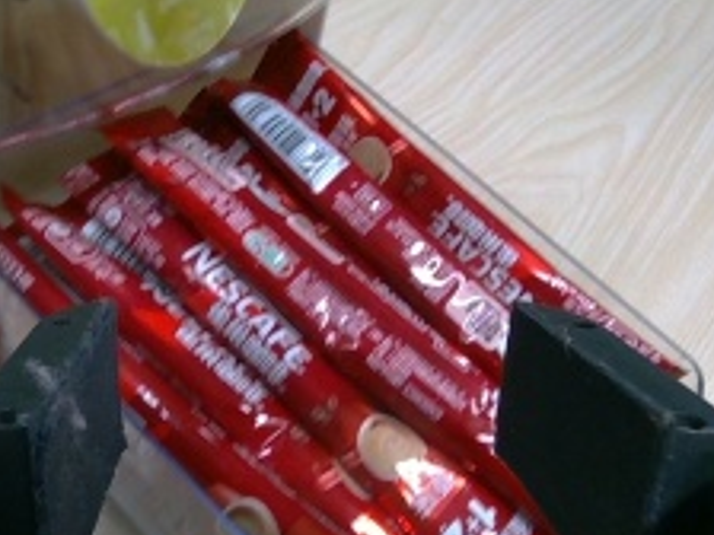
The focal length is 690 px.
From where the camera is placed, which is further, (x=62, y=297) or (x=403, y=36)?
(x=403, y=36)

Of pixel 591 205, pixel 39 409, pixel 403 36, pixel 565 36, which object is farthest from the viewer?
pixel 565 36

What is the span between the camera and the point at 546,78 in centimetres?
39.5

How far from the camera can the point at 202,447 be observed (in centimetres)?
13.4

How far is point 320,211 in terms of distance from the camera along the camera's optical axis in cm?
18.8

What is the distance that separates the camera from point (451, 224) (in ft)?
0.653

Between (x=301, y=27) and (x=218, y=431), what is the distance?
0.128 m

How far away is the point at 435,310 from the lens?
0.183 metres

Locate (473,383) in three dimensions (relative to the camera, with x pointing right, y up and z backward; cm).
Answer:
(2.4, -2.5, -15.3)

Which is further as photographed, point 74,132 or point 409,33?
point 409,33

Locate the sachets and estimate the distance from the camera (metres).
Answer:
(326, 335), 0.154 metres

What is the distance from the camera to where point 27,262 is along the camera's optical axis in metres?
0.152

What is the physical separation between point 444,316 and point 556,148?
198mm

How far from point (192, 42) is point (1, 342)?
0.088 metres

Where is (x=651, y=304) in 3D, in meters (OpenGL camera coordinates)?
(0.116, -0.015, -0.296)

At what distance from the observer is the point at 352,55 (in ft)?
1.208

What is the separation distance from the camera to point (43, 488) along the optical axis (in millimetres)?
64

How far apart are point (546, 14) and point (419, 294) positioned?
0.318 meters
